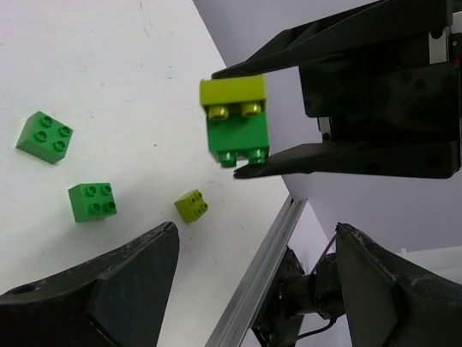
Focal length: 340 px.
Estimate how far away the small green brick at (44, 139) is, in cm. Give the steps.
Real size ≈ 3.5 cm
Endpoints: (37, 156), (54, 119)
Size in the image = sqrt((54 - 37)^2 + (156 - 119)^2) = 41 px
Distance = focal length * real size / size in the image = 340 * 3.5 / 41 = 29.0 cm
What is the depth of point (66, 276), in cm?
8.6
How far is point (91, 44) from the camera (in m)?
0.379
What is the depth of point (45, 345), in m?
0.062
